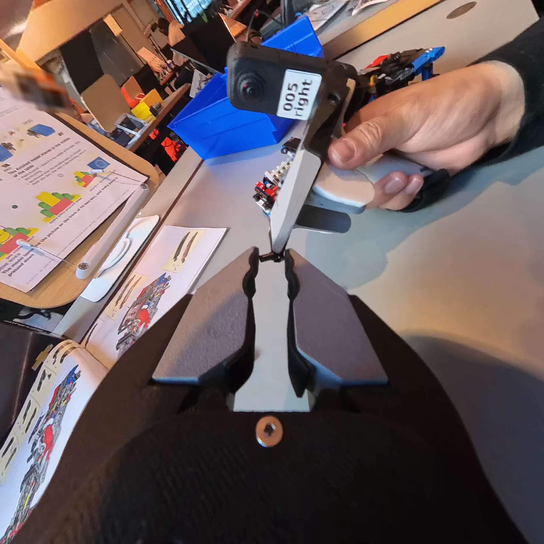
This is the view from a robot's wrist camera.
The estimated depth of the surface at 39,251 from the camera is 35.4 centimeters.
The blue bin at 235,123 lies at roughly 42.4 centimeters from the camera.
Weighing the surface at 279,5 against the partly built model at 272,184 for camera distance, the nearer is the partly built model at 272,184.
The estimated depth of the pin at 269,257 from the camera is 14.6 centimeters.
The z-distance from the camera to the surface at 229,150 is 50.9 centimeters.
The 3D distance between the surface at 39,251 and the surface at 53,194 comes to 10.6 centimeters.
